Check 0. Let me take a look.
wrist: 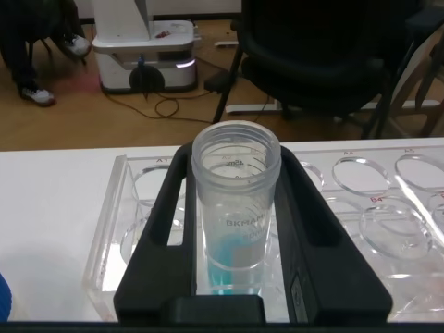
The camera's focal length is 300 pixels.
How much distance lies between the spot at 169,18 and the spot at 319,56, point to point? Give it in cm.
Somewhere around 234.9 centimetres.
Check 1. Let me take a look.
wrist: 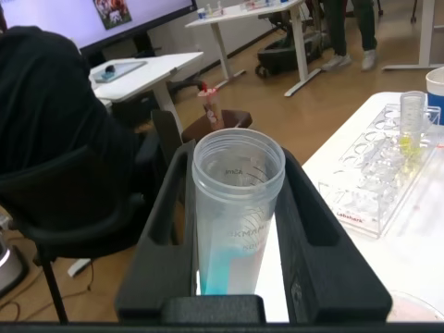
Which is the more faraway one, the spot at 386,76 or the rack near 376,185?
the spot at 386,76
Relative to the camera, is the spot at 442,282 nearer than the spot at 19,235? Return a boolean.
True
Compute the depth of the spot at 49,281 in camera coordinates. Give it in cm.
111.4 centimetres, roughly.
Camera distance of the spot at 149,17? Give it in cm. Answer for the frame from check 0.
162.2 centimetres from the camera.
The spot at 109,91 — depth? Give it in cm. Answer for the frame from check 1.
The spot at 109,91 sits about 151.2 centimetres away.
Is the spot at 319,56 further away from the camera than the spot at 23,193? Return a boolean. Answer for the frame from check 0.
True
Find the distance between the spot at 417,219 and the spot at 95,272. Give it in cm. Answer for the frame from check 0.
Around 21.3 centimetres, point to point.
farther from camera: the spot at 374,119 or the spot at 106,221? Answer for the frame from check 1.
My answer is the spot at 106,221.
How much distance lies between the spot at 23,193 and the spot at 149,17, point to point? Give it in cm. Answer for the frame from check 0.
Looks like 164.4 centimetres.
